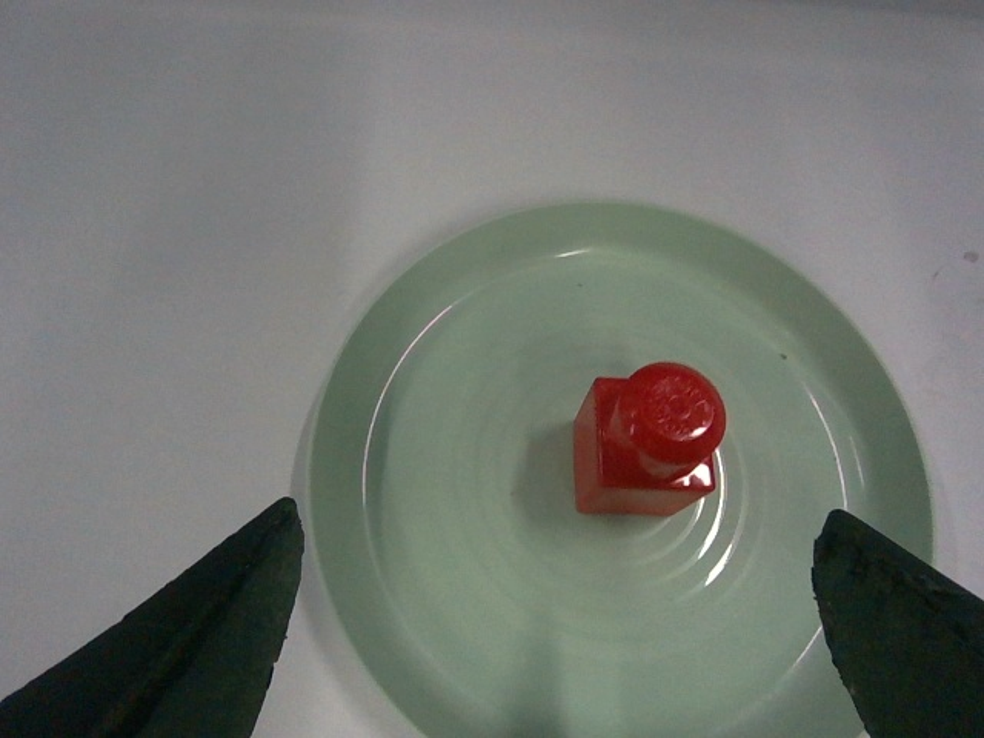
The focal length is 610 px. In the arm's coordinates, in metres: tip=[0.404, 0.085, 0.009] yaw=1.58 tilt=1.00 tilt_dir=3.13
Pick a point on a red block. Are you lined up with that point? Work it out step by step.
Red block: pixel (646, 443)
Where the gripper would land if lowered straight down: (525, 592)
Gap right in the image ~ 0.026 m
Gap up in the image ~ 0.028 m
Image right, in the arm's axes = (cos(yaw), sin(yaw)) = (cos(1.58), sin(1.58)) = (-0.009, 1.000)
Image up, in the arm's axes = (-sin(yaw), cos(yaw)) = (-1.000, -0.009)
Move = gap right * image right + gap up * image up = 0.026 * (-0.009, 1.000) + 0.028 * (-1.000, -0.009) = (-0.028, 0.026) m
Target = tip + move = (0.404, 0.085) + (-0.028, 0.026) = (0.376, 0.111) m
Length of the move = sqrt((-0.028)**2 + 0.026**2) = 0.038 m
Lined up (within 0.02 m)? 0.038 >= 0.02, so no
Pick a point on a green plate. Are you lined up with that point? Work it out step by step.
Green plate: pixel (463, 614)
Where the gripper would land if lowered straight down: (525, 592)
Gap right in the image ~ -0.018 m
Gap up in the image ~ -0.006 m
Image right, in the arm's axes = (cos(yaw), sin(yaw)) = (cos(1.58), sin(1.58)) = (-0.009, 1.000)
Image up, in the arm's axes = (-sin(yaw), cos(yaw)) = (-1.000, -0.009)
Move = gap right * image right + gap up * image up = -0.018 * (-0.009, 1.000) + (-0.006) * (-1.000, -0.009) = (0.006, -0.018) m
Target = tip + move = (0.404, 0.085) + (0.006, -0.018) = (0.410, 0.067) m
Length of the move = sqrt(0.006**2 + (-0.018)**2) = 0.019 m
Lined up (within 0.02 m)? 0.019 < 0.02, so yes
